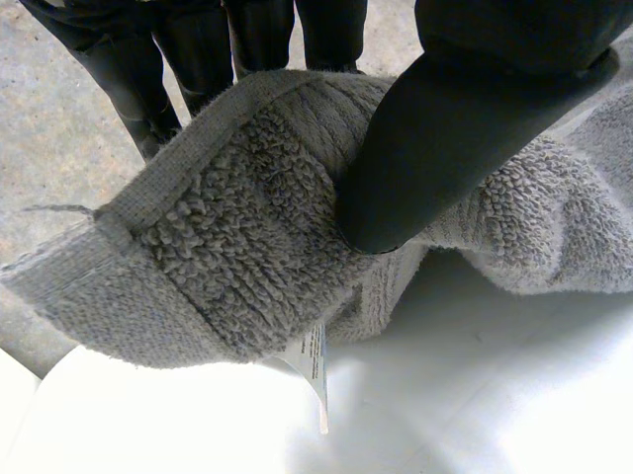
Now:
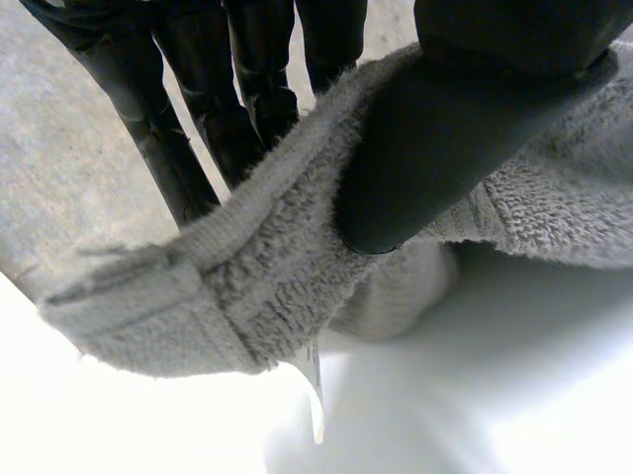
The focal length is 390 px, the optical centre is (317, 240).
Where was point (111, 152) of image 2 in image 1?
[55, 185]
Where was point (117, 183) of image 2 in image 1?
[63, 214]
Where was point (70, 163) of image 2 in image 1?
[14, 199]
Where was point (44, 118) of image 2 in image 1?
out of view
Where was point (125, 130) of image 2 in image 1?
[67, 164]
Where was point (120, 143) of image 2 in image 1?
[63, 176]
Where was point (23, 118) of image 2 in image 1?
out of view
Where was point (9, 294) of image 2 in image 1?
out of view
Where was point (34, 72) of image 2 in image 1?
out of view
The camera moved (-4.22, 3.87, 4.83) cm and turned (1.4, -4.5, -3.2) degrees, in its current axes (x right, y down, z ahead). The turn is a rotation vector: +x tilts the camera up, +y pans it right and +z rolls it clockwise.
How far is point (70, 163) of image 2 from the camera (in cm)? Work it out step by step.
Same point in image 1: (14, 199)
Lens distortion: small
Without the rotation = (14, 199) rotated by (-1.4, 4.5, 3.2) degrees = (63, 196)
Parallax in y = 196 − 163 = 33 px
Pixels from centre = 196 − 240 = -44 px
Depth = (focal length × move down − pixels from centre × move ahead) / parallax = (390 × 3.87 − (-44) × 4.83) / 33 = (1509.3 − (-212.52)) / 33 = 1721.82 / 33 = 52.2 cm
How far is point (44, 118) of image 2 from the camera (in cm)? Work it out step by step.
Same point in image 1: out of view, so can't triangulate
Depth by eye ≈ 51.0 cm
